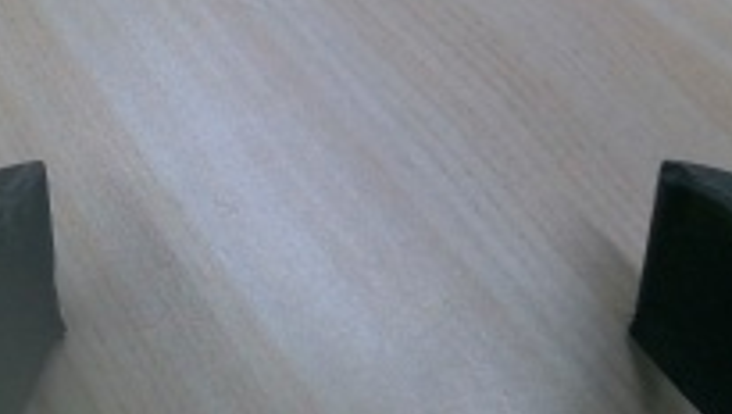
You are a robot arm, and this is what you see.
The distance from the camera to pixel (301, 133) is 12 cm.
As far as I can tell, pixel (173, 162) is 11 cm from the camera.
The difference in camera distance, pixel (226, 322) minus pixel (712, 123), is -2 cm.
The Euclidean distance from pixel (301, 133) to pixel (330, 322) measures 3 cm.
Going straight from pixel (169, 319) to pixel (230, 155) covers 3 cm.
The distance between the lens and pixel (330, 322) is 11 cm.
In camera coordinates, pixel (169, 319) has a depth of 10 cm.
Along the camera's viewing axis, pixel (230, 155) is 11 cm out.
